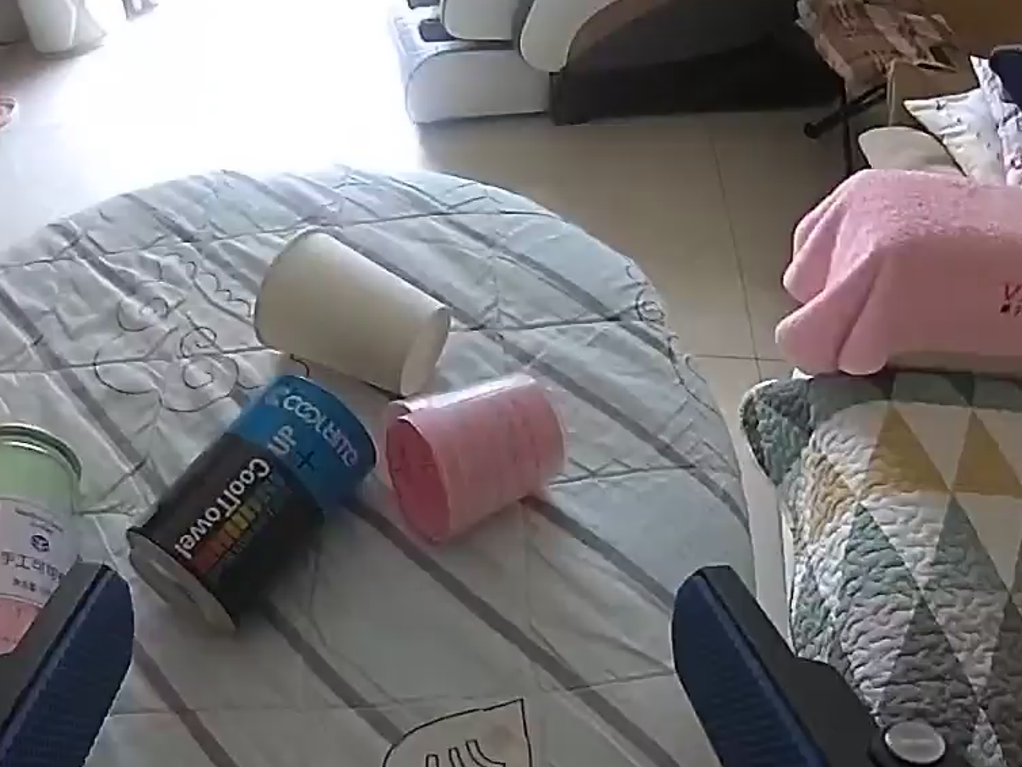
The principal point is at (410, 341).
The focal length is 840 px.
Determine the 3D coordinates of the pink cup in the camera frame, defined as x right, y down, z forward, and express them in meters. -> (0.031, 0.038, 0.359)
